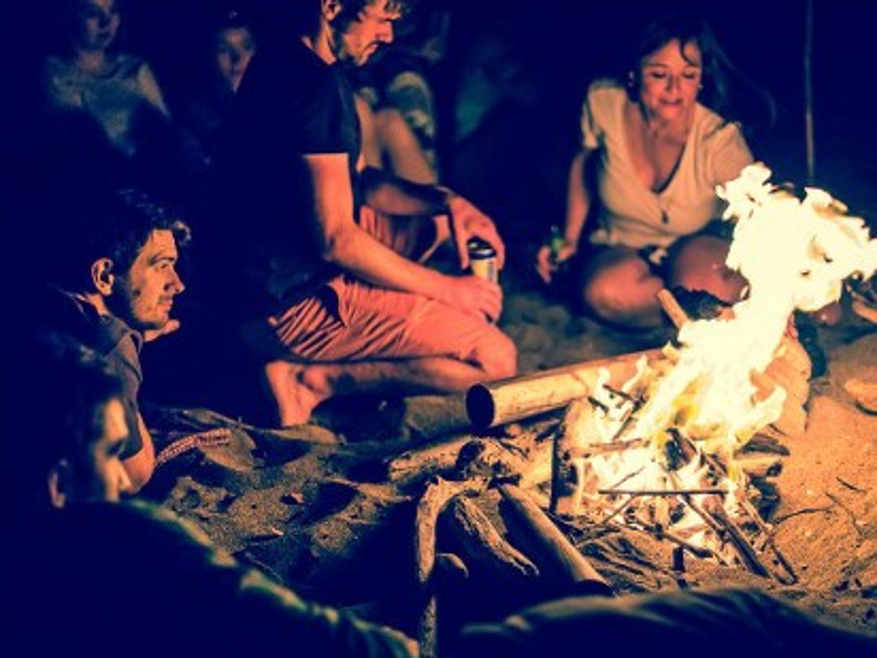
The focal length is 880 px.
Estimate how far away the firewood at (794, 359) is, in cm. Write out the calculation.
Endpoints: (774, 353), (812, 369)
Physical size: about 24.5 cm
Apparent size = sqrt((812 - 774)^2 + (369 - 353)^2) = 41 px
Depth = focal length * physical size / apparent size = 880 * 24.5 / 41 = 525.9 cm
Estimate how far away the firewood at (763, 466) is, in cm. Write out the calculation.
Endpoints: (734, 464), (783, 464)
Physical size: about 26.7 cm
Apparent size = 783 - 734 = 49 px
Depth = focal length * physical size / apparent size = 880 * 26.7 / 49 = 479.5 cm
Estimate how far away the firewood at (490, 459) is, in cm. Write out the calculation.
Endpoints: (457, 456), (524, 461)
Physical size: about 36.6 cm
Apparent size = sqrt((524 - 457)^2 + (461 - 456)^2) = 67 px
Depth = focal length * physical size / apparent size = 880 * 36.6 / 67 = 480.7 cm
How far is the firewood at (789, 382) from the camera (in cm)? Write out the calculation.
Endpoints: (763, 377), (809, 377)
Physical size: about 27.1 cm
Apparent size = 809 - 763 = 46 px
Depth = focal length * physical size / apparent size = 880 * 27.1 / 46 = 518.4 cm
